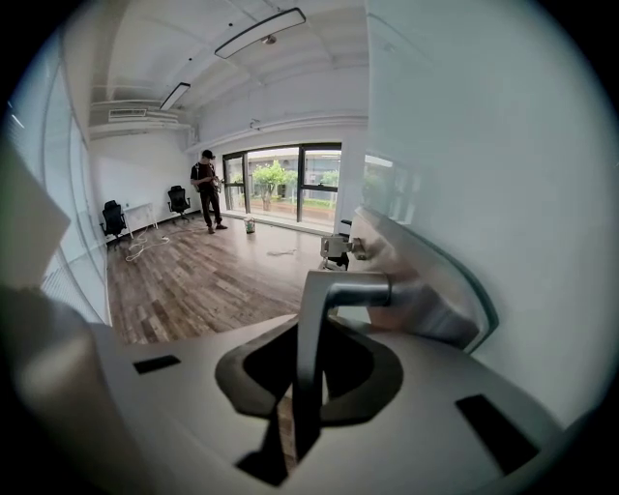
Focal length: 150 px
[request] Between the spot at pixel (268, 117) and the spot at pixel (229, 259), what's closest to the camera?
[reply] the spot at pixel (229, 259)
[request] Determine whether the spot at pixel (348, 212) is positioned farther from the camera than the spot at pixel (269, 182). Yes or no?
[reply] no
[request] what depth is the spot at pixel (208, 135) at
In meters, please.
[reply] 3.16 metres
